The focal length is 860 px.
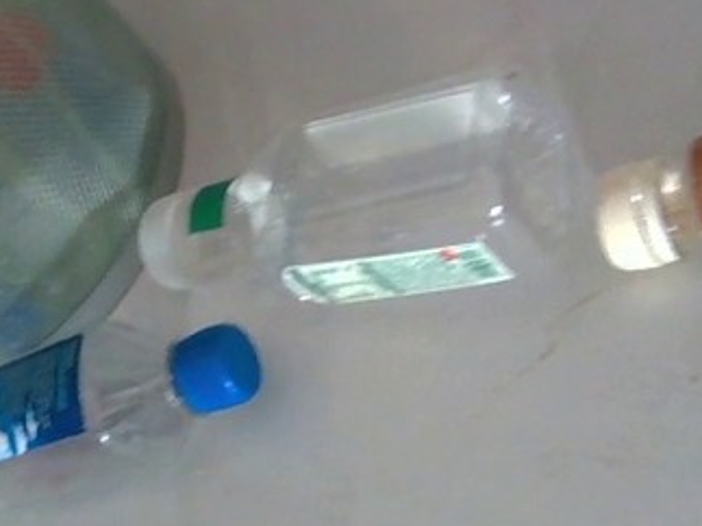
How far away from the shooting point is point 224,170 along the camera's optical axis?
0.39 metres

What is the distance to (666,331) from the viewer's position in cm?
27.5

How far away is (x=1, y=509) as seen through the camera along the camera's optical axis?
0.37 m

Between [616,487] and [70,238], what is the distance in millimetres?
227

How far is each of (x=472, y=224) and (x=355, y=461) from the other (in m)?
0.10

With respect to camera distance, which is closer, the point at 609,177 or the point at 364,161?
the point at 609,177

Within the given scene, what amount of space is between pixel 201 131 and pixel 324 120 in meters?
0.12

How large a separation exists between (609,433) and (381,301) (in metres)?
0.10

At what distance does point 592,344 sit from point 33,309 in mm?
226

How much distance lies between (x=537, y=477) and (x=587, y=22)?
0.17 m

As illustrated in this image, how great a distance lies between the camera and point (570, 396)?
0.913ft

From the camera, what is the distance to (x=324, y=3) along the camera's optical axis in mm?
407

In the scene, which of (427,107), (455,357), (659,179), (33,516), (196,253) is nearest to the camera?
(659,179)

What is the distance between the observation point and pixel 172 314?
370 millimetres

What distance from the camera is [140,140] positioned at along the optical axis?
37.8 centimetres

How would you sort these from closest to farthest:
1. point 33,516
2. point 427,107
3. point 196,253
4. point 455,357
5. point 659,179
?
point 659,179 → point 427,107 → point 455,357 → point 196,253 → point 33,516

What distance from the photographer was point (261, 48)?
41.5 centimetres

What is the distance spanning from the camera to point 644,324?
0.28 metres

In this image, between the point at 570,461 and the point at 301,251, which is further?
the point at 301,251

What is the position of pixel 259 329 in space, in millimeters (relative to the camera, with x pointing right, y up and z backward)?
(-37, -27, -345)

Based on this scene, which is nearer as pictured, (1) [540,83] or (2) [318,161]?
(2) [318,161]

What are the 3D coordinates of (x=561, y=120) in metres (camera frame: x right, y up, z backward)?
(0.074, 0.050, -0.324)

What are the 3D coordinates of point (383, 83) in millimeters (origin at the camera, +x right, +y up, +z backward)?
(12, 74, -370)
